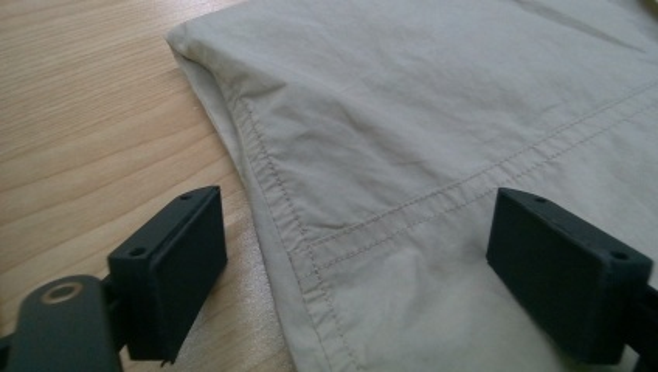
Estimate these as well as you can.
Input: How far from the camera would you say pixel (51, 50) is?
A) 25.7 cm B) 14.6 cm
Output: B
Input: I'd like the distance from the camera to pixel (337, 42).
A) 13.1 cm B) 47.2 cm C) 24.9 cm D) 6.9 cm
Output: A
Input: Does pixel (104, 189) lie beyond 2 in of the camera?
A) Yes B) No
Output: A
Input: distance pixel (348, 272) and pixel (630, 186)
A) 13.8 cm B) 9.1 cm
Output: B
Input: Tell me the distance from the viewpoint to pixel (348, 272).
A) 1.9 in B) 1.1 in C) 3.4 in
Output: C
